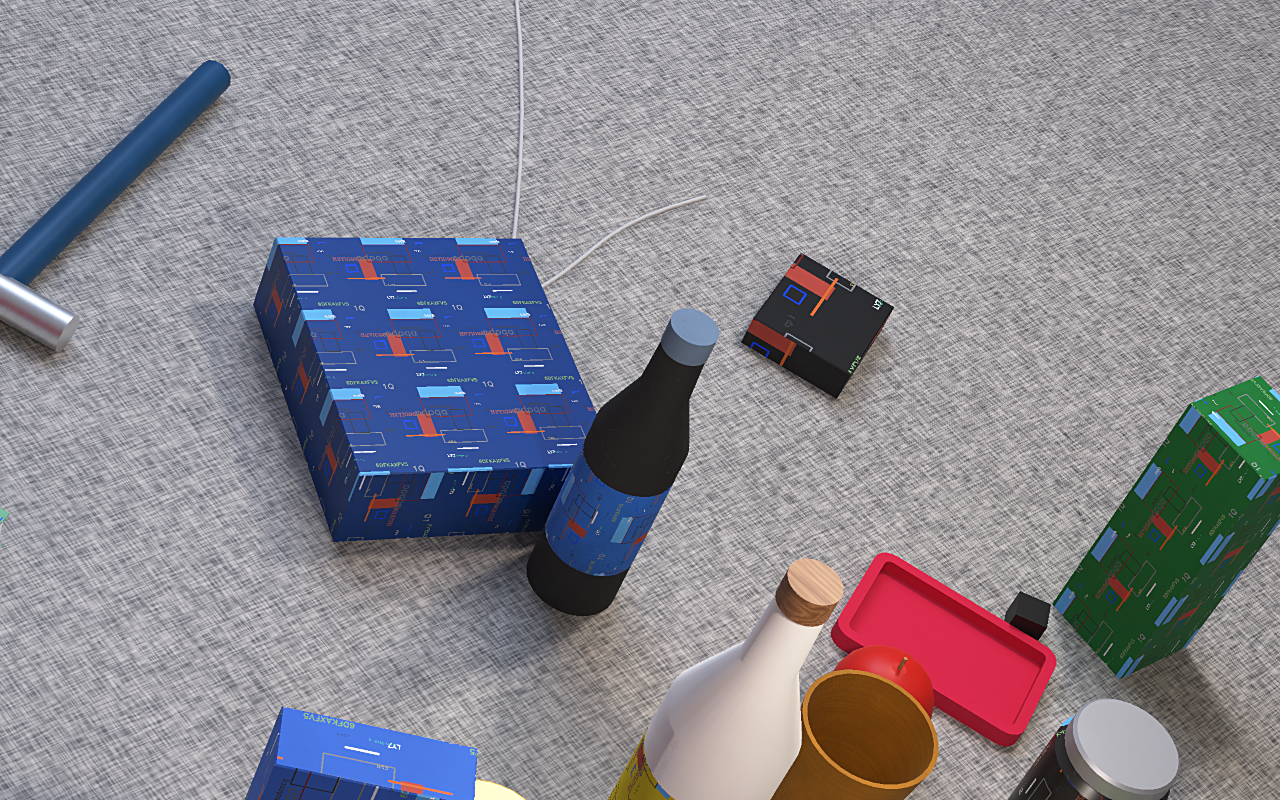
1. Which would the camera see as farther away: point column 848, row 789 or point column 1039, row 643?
point column 1039, row 643
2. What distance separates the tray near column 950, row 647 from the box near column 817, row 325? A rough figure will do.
27 centimeters
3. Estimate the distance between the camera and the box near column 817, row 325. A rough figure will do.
191 centimeters
